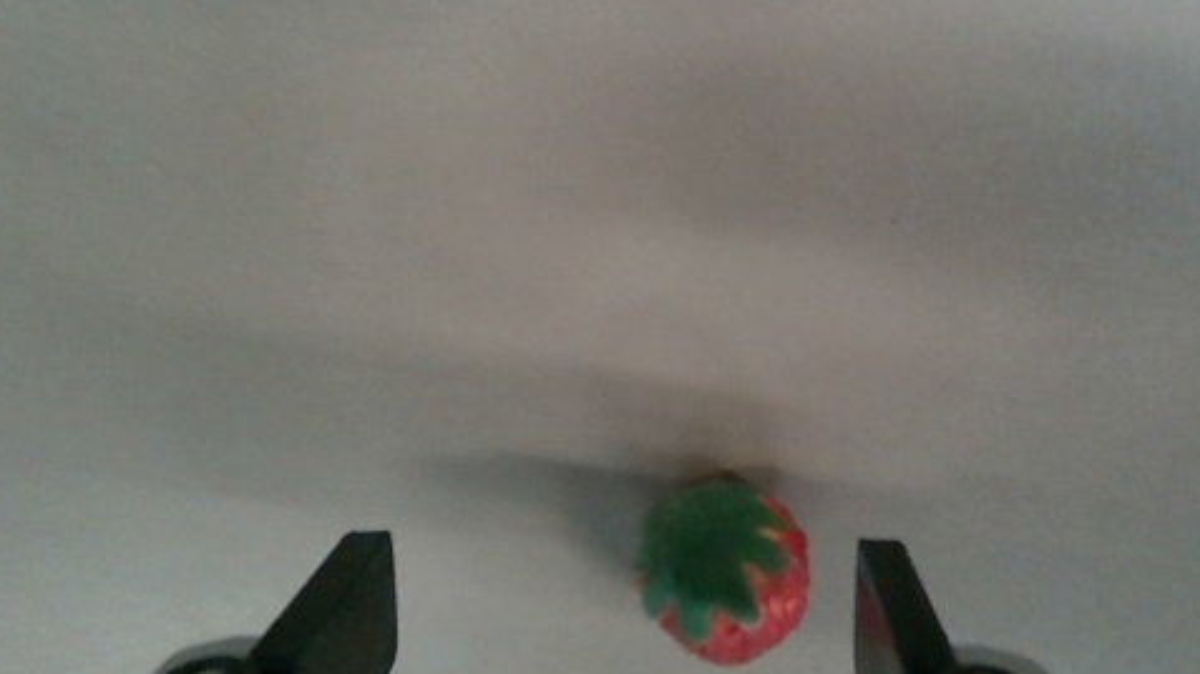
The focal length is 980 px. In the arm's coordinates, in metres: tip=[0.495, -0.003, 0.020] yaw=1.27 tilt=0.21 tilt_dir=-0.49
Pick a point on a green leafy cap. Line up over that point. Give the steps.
Green leafy cap: pixel (723, 567)
Going straight down, the gripper lands at: (639, 519)
Error right in the picture ≈ 0.015 m
Error up in the picture ≈ -0.001 m
Picture right, in the arm's axes = (cos(yaw), sin(yaw)) = (cos(1.27), sin(1.27)) = (0.296, 0.955)
Picture up, in the arm's axes = (-sin(yaw), cos(yaw)) = (-0.955, 0.296)
Move = error right × picture right + error up × picture up = 0.015 × (0.296, 0.955) + (-0.001) × (-0.955, 0.296) = (0.005, 0.014) m
Goal = tip + move = (0.495, -0.003) + (0.005, 0.014) = (0.500, 0.011) m
Distance to move = √(0.005² + 0.014²) = 0.015 m
Already lined up (within 0.02 m)? 0.015 < 0.02, so yes
